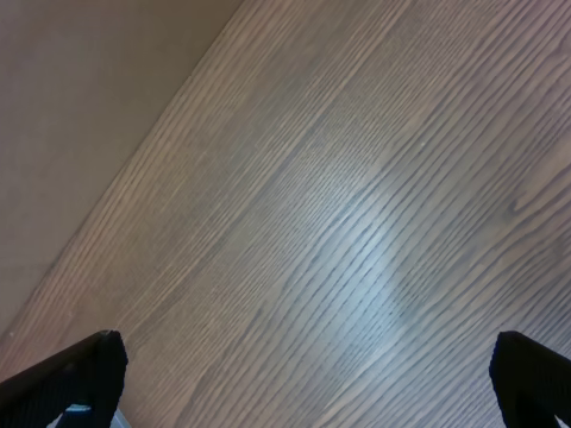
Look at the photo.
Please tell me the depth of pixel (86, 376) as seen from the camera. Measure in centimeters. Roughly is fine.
8 centimeters
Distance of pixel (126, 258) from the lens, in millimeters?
491 millimeters
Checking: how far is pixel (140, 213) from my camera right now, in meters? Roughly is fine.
0.49 meters
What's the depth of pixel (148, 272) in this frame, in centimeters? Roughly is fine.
48 centimeters
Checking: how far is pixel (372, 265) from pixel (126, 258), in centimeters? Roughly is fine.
30 centimeters
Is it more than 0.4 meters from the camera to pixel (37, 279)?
yes
